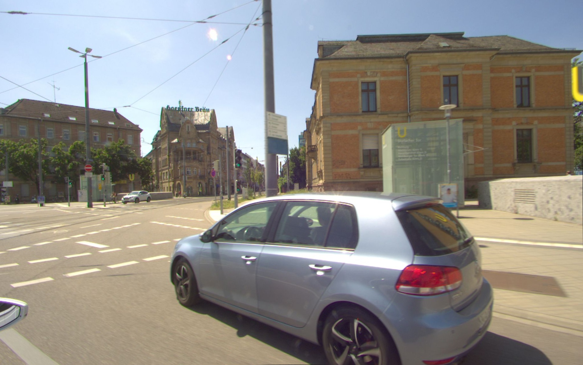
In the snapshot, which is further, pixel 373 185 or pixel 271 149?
pixel 373 185

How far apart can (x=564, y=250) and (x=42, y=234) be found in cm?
1465

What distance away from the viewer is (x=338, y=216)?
3.59m

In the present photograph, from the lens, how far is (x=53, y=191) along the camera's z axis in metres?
59.7

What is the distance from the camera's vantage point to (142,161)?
202 feet

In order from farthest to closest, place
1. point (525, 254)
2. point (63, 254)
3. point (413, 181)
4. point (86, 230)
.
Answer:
point (413, 181), point (86, 230), point (63, 254), point (525, 254)

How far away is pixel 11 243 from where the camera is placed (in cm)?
844

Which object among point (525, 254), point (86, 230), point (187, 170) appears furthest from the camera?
point (187, 170)

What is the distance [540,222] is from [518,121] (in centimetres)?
1844

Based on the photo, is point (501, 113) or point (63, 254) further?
point (501, 113)

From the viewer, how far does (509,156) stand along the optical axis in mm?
23731

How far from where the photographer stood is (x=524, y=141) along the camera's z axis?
23923 millimetres

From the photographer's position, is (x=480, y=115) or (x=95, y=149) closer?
(x=480, y=115)

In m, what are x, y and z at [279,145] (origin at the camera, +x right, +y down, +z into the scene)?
(-0.41, -1.31, 9.60)

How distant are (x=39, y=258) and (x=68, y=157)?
202 ft

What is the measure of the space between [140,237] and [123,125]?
69984mm

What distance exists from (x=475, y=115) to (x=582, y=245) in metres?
19.4

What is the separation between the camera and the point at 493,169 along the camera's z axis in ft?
75.7

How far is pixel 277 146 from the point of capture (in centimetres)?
952

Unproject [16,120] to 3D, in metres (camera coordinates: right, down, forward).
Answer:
(-51.49, -12.15, 55.75)

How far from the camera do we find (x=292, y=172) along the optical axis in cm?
6929

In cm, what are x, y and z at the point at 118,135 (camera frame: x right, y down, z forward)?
(-3945, -1141, 6791)

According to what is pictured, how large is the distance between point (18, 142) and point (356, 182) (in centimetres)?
6531
